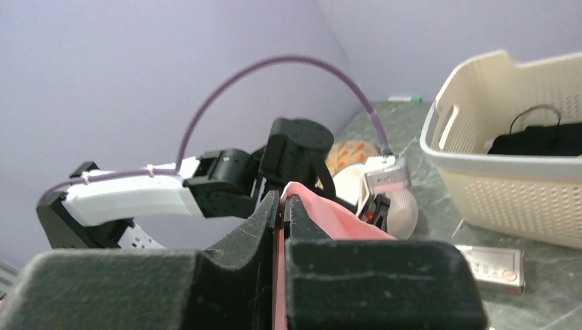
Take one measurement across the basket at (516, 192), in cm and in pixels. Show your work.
Real size ≈ 30.9 cm
Edge pixels: (501, 51), (501, 232)
Size in pixels = 232 - 51 = 181 px
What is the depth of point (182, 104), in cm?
74.7
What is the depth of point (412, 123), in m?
0.83
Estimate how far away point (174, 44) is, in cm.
71.5
